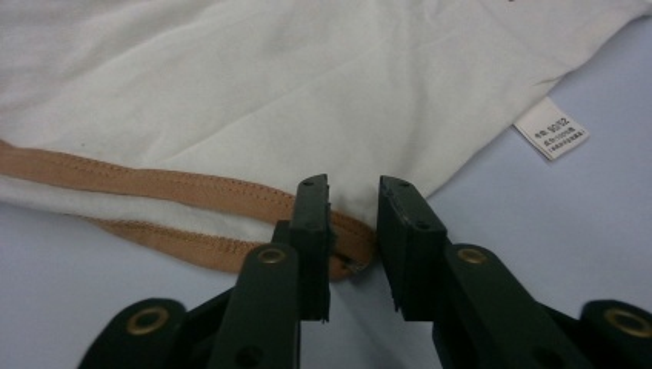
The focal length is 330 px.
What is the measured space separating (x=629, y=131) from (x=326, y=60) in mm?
135

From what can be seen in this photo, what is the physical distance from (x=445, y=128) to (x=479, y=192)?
3.1cm

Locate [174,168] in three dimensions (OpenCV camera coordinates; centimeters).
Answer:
(-6.3, -0.7, 14.0)

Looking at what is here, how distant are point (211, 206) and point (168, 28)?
4.23 inches

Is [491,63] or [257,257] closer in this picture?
[257,257]

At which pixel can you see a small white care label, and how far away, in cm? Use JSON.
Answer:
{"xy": [552, 129], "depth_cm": 14.2}

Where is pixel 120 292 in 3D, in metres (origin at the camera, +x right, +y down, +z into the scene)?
(-0.076, 0.040, 0.124)

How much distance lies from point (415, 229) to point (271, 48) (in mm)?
126

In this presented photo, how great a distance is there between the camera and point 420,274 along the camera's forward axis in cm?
7.6

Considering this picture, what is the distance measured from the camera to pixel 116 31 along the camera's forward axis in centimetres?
16.3

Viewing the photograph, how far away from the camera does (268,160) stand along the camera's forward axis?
141 mm

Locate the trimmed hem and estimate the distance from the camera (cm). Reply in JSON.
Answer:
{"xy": [153, 185], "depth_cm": 11.9}

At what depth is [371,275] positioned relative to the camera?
0.106 metres

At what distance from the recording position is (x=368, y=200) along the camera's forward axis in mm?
135

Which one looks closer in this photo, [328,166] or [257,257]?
[257,257]

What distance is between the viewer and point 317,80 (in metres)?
0.155

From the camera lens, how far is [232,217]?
117mm

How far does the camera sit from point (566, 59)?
153 millimetres

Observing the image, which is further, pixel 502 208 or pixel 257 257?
pixel 502 208
